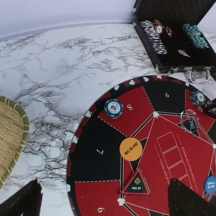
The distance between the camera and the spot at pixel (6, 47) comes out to 342 mm.
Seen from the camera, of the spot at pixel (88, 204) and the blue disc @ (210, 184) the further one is the blue disc @ (210, 184).
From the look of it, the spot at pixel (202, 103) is 357 mm from the camera.
